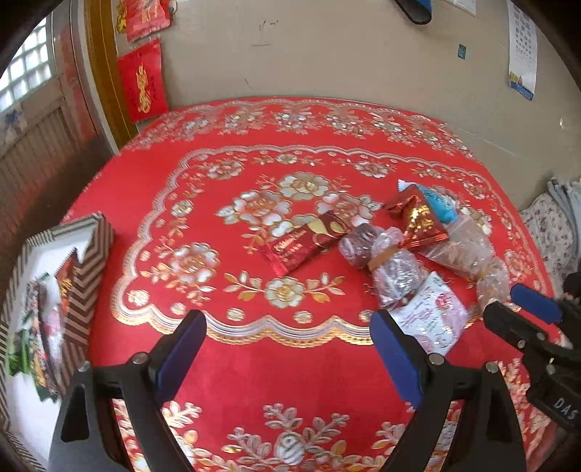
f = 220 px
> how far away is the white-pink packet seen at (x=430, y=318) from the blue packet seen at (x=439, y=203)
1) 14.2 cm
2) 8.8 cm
1
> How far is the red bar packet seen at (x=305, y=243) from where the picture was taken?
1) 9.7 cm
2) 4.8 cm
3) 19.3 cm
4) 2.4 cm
3
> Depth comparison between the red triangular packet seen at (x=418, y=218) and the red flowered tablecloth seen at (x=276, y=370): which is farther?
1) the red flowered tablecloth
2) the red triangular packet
2
